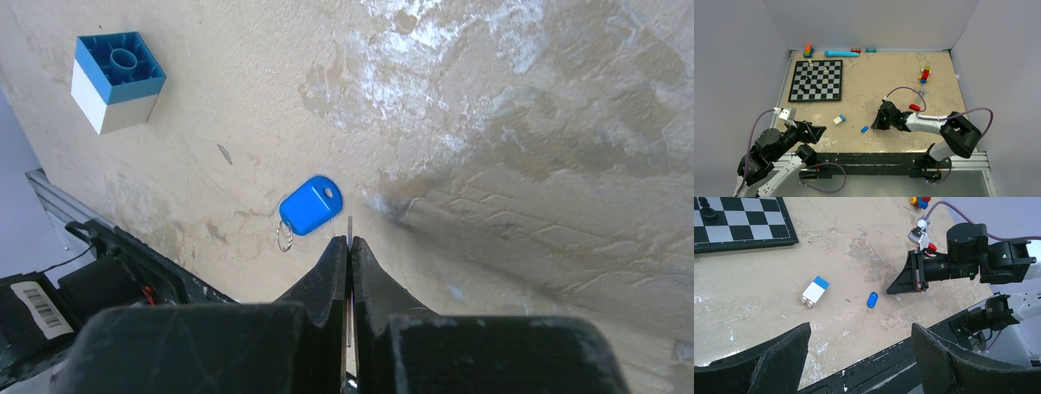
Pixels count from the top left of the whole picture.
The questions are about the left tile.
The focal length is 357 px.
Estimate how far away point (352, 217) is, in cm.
17.3
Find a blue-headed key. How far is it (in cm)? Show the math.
Pixel: (309, 205)
Edges: (292, 192), (317, 228)
Apparent size = √((317 - 292)² + (228 - 192)²) = 44 px
Real size ≈ 2.2 cm
Distance from the camera = focal length · real size / apparent size = 357 · 2.2 / 44 = 17.9 cm
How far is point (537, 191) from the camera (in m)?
0.117
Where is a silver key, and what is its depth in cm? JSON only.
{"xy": [349, 224], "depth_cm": 17.5}
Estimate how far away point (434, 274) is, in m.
0.158
